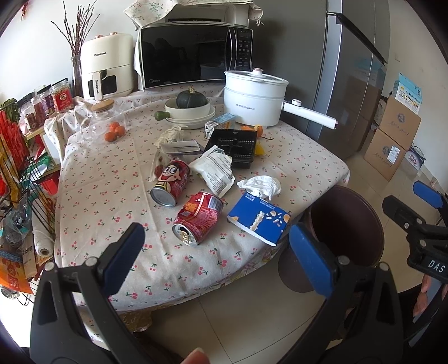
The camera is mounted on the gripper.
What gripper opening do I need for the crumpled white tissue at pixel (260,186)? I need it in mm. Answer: About 72 millimeters.
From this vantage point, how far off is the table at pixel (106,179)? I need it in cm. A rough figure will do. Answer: I'd estimate 35 centimeters.
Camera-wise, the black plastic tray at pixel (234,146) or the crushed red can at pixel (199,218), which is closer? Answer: The crushed red can is nearer.
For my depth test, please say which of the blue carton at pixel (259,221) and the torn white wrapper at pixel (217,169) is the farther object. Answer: The torn white wrapper is the farther one.
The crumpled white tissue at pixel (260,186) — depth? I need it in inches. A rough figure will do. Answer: Approximately 12 inches.
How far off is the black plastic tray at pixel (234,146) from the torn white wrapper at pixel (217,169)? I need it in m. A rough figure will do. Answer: About 0.09 meters, straight-line.
